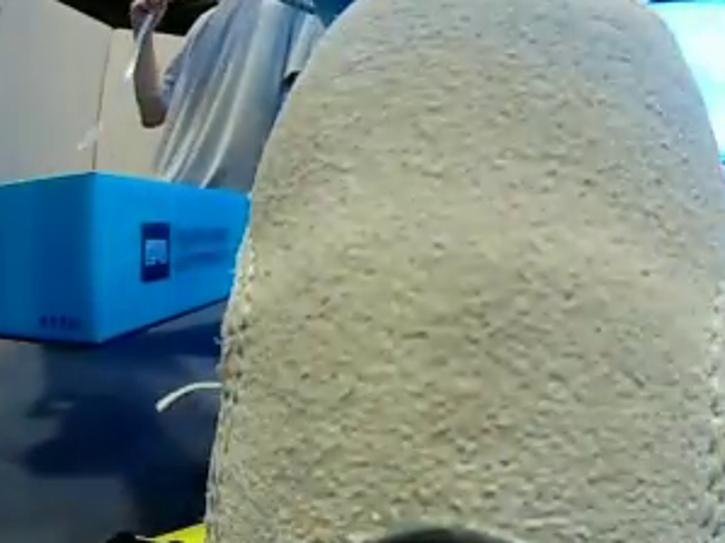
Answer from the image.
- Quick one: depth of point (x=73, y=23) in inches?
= 76.5
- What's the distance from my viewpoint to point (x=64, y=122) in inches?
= 80.6
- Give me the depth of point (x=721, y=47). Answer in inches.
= 53.7
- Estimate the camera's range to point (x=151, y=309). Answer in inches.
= 18.8
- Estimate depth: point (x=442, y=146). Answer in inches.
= 2.2
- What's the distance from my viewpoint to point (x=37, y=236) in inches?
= 15.1
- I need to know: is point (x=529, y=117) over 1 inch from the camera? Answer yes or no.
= Yes.
